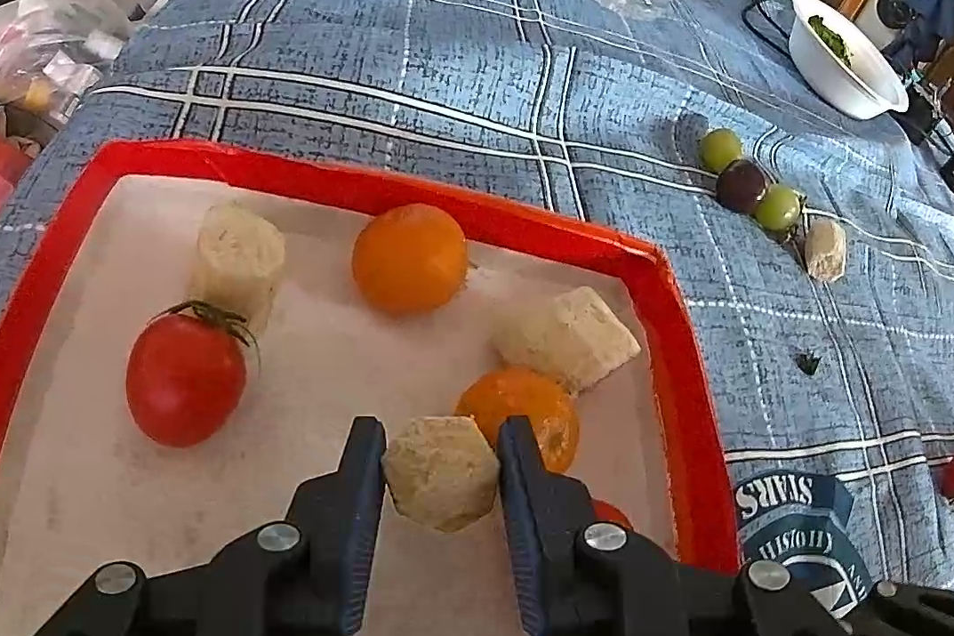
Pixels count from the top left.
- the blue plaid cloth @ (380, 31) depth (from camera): 23.3 cm.
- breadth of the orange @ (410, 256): 3.5 cm.
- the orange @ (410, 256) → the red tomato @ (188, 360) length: 6.8 cm.
